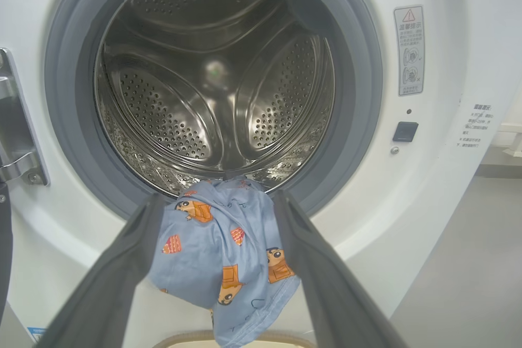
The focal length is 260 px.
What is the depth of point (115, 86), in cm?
60.4
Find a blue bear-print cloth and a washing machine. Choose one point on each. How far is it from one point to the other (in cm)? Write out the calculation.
Blue bear-print cloth: at (221, 268), depth ≈ 29.5 cm
Washing machine: at (383, 46), depth ≈ 24.3 cm
Offset across the image ≈ 27.8 cm
Depth offset = 29.5 - 24.3 = 5.2 cm
Distance = sqrt(offset across the image^2 + depth offset^2) = sqrt(27.8^2 + 5.2^2) = 28.3 cm
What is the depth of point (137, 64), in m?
0.585
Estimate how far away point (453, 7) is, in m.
0.216
